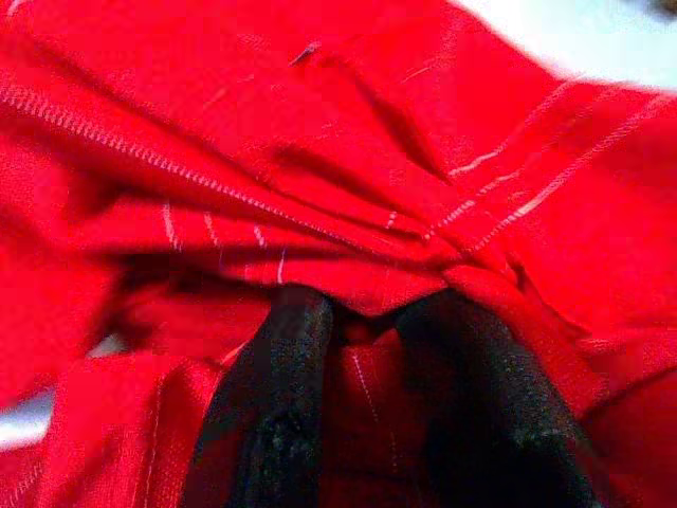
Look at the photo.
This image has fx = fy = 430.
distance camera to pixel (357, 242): 8.7 centimeters
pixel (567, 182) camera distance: 10.0 centimeters
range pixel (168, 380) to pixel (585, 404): 7.8 centimeters
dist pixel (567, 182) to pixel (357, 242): 5.4 centimeters
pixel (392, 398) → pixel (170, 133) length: 6.9 centimeters
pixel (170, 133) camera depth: 8.2 centimeters
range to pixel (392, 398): 8.8 centimeters
